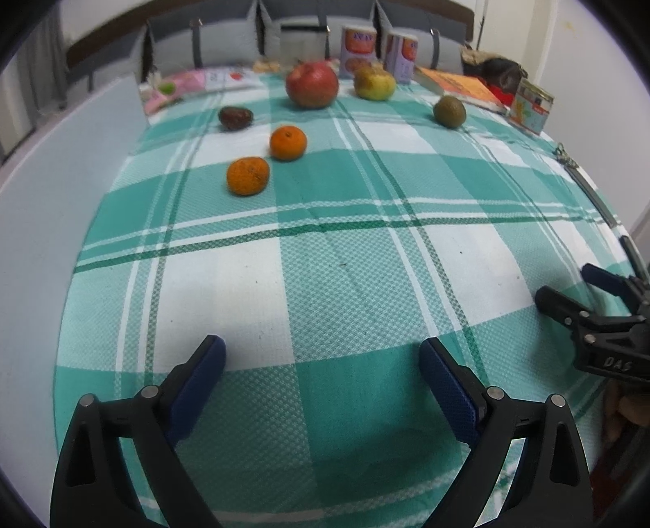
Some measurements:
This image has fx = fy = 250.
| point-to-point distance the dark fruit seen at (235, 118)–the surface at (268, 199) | 5 inches |
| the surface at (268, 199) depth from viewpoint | 7 inches |
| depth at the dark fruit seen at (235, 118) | 9 inches |
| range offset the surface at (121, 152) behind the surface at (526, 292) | 3 inches |
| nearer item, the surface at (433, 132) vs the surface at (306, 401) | the surface at (306, 401) |
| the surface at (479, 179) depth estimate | 8 inches |
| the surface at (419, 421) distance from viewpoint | 4 inches |
